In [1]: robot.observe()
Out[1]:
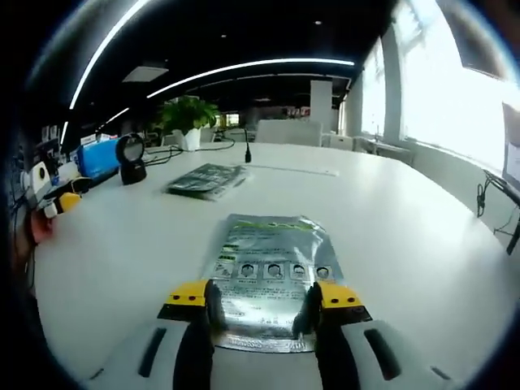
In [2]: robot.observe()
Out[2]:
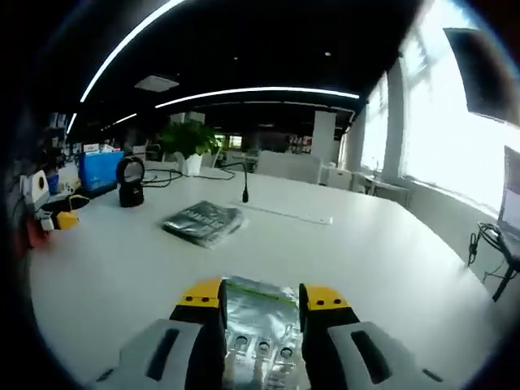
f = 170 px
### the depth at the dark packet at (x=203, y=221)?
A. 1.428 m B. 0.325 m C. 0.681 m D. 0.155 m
B

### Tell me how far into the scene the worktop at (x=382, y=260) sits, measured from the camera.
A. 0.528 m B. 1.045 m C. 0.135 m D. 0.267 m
D

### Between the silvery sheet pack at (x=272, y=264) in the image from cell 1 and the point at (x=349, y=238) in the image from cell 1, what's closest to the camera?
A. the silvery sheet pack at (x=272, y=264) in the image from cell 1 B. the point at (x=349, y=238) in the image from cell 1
A

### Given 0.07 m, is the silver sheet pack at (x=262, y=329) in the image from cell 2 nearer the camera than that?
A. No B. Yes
A

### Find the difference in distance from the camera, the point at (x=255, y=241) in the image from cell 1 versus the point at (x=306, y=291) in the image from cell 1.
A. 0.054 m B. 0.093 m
A

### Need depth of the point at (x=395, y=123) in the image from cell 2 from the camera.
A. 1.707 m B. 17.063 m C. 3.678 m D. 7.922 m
A

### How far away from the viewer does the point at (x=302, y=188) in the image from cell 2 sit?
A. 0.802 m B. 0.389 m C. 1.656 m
A

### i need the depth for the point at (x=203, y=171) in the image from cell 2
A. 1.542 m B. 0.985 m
B

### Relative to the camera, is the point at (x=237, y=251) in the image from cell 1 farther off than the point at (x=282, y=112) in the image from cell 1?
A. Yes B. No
B

